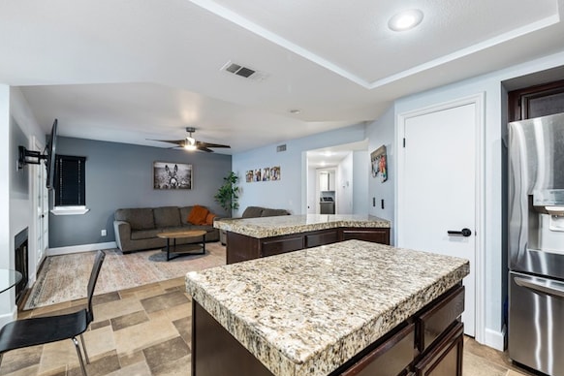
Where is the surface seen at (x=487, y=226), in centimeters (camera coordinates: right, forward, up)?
(170, 207, -32)

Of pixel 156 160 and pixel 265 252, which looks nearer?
pixel 265 252

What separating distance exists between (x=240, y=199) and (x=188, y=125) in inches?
124

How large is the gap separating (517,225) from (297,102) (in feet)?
7.12

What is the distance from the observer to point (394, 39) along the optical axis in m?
1.73

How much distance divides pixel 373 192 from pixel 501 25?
2448 mm

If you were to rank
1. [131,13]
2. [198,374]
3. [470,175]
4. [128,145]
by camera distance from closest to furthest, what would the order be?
[198,374]
[131,13]
[470,175]
[128,145]

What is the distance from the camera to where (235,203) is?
24.3 feet

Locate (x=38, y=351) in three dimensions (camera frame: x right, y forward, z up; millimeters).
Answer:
(-1903, 2104, -1280)

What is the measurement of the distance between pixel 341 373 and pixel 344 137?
4.28m

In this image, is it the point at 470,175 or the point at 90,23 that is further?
the point at 470,175

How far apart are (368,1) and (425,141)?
1.50m

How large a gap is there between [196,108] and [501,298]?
12.6 feet

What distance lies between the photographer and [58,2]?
1.35 metres

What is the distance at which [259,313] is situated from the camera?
701 mm

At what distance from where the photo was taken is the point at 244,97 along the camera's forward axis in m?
2.65

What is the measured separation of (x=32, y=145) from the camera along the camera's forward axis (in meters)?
3.71

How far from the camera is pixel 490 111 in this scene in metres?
2.07

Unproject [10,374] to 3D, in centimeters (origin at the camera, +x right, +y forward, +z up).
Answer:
(-184, 183, -127)

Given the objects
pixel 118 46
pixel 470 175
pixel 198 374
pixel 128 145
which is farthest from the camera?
pixel 128 145

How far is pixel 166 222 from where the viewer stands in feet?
20.4

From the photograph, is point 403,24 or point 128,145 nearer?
point 403,24

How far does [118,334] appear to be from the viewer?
2.32 m
